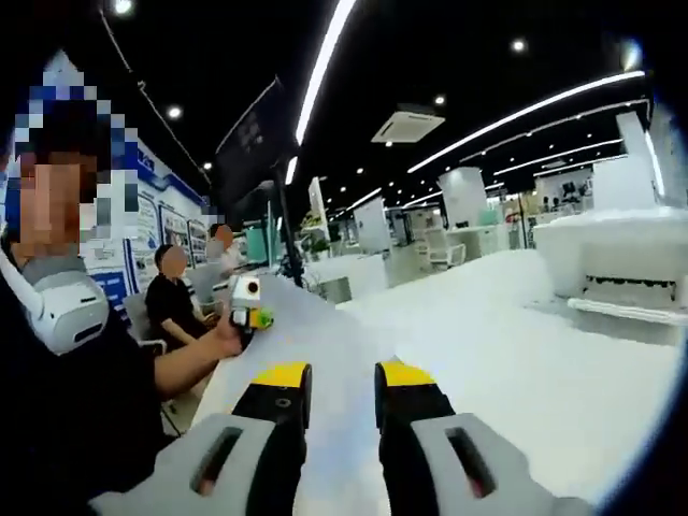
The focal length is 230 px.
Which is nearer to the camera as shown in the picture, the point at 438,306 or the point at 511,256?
the point at 438,306

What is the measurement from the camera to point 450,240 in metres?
3.436

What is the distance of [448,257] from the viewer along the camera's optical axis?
3.039 m

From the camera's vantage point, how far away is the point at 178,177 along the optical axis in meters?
2.718

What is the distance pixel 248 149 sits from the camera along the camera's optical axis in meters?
0.843

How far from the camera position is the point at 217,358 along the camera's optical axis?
39.2 centimetres

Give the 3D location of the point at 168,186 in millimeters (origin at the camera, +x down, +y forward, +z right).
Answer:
(-1041, 2326, -2424)

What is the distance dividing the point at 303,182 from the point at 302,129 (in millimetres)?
2344

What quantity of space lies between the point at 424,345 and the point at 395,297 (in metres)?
0.311

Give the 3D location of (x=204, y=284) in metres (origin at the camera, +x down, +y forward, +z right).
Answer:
(0.227, 1.945, -1.371)

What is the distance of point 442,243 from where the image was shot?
324.0cm

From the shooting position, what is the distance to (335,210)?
17.280 ft

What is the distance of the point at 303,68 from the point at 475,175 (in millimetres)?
5026

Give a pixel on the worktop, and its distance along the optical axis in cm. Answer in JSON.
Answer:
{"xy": [516, 376], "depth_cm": 17.8}

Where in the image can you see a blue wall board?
[145, 220]

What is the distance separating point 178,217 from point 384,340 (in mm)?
3476

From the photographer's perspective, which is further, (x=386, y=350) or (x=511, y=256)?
(x=511, y=256)

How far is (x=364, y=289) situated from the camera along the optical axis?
2.165 m

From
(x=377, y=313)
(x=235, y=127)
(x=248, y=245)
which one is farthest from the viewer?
(x=248, y=245)
